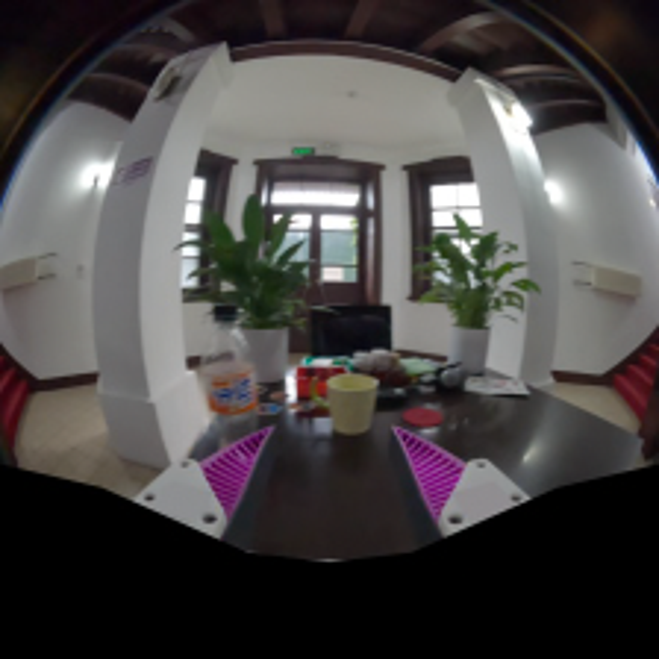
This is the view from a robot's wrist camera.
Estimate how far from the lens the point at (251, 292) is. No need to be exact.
67 centimeters
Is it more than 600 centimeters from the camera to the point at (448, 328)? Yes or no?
no
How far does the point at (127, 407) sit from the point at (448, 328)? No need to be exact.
368 centimeters
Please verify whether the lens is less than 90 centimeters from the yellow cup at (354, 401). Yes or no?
yes
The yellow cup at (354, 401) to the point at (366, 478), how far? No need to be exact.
14 centimeters
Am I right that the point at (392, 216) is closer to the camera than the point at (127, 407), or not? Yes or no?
no
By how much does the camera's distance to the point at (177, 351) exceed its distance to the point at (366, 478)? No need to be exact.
106 centimeters
